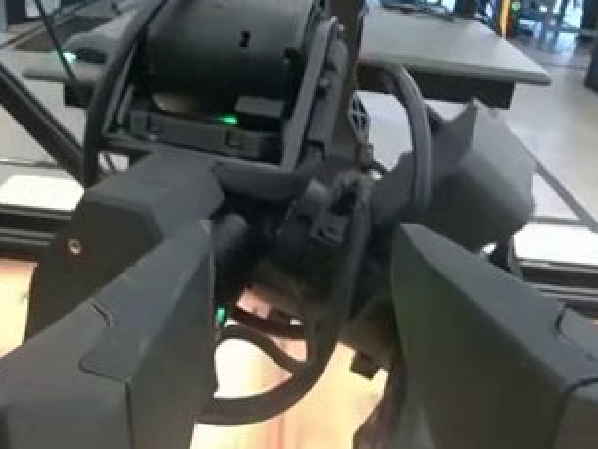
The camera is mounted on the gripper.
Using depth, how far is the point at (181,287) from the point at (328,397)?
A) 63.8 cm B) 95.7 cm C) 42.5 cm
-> C
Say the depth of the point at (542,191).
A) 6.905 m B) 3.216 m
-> B
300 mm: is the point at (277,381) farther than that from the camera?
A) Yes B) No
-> A
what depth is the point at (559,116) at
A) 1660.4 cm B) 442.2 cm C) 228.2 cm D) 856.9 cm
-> B
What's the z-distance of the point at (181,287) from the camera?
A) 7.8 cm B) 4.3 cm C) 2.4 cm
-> A
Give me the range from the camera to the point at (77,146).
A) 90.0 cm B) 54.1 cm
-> B
